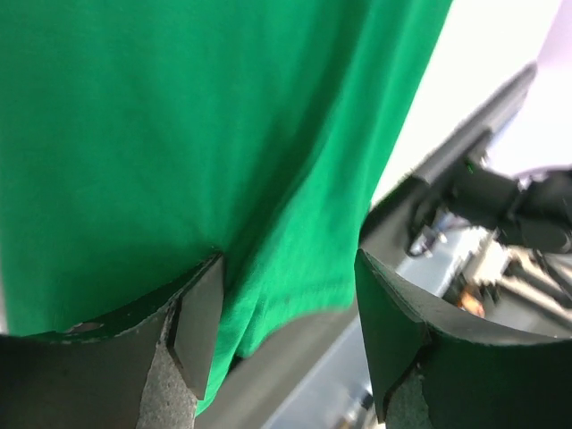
Is it the case that the point at column 89, row 328 lies farther from the camera than the point at column 200, row 59? Yes or no?
no

From the viewpoint of this shot, is the green cloth at column 180, row 133 under 200 mm away? Yes or no?
yes

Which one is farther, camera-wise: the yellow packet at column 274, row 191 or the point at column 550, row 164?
No yellow packet in view, so I can't say.

Is the gap between the camera and the point at column 222, row 270 smaller than 100 mm? Yes or no?
no

